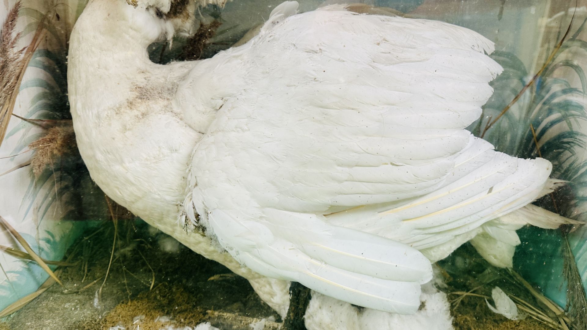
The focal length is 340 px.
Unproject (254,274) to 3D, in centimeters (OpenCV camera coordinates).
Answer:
(-11, 31, 98)

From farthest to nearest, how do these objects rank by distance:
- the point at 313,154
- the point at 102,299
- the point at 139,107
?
the point at 102,299
the point at 139,107
the point at 313,154

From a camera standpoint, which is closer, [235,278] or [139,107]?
[139,107]

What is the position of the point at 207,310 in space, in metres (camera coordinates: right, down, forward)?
(-0.27, 0.45, 1.06)

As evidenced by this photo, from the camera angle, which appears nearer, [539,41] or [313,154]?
[313,154]

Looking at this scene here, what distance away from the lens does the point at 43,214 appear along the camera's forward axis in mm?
1019

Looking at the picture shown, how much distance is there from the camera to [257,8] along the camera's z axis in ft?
3.30

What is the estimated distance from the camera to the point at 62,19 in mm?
982

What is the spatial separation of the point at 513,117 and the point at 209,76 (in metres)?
0.86

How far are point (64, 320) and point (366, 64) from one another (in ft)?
3.66

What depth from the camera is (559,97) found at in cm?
97

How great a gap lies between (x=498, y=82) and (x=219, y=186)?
0.84m

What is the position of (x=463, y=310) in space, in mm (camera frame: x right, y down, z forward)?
(504, 432, 1008)

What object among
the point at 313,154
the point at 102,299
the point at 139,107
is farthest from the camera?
the point at 102,299

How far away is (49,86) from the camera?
100 cm

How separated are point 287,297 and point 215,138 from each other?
0.55 meters

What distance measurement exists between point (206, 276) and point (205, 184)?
1.57ft

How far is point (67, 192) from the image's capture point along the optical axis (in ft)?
3.46

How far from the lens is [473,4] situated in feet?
3.21

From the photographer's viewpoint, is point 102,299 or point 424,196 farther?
point 102,299

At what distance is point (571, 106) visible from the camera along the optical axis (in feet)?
3.16

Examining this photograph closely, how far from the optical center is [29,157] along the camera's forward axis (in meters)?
0.98

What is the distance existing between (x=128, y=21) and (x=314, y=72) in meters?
0.52
